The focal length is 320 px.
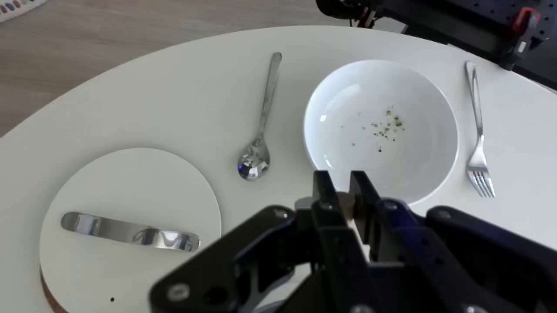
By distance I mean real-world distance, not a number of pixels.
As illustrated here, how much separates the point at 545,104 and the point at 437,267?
0.487 meters

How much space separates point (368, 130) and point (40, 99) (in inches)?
48.37

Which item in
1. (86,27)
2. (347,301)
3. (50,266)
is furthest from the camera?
(86,27)

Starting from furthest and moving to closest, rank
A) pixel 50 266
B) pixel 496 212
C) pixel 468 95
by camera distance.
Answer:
pixel 468 95, pixel 496 212, pixel 50 266

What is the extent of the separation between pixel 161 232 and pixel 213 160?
0.105 meters

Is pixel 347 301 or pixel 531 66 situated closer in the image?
pixel 347 301

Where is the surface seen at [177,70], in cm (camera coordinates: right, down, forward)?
(-14.0, -11.8, 43.3)

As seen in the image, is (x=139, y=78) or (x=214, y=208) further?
(x=139, y=78)

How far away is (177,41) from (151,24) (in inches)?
4.78

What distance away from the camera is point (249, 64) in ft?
1.433

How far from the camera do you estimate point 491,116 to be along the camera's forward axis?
43.1 cm

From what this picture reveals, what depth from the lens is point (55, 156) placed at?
403mm

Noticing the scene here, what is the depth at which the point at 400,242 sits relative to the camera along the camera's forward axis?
0.325 ft

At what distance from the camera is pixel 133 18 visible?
1.226 meters

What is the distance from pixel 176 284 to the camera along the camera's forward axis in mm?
86

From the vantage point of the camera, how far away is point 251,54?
0.440m

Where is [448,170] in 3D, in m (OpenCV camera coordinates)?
(0.188, 0.015, 0.358)

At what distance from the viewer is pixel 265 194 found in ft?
1.310

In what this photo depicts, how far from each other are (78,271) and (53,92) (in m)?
1.051

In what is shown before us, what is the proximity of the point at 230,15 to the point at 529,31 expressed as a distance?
3.419 ft

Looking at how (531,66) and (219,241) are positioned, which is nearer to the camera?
(219,241)

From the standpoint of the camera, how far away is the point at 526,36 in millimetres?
433

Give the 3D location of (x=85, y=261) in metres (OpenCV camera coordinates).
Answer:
(-0.221, 0.119, 0.362)
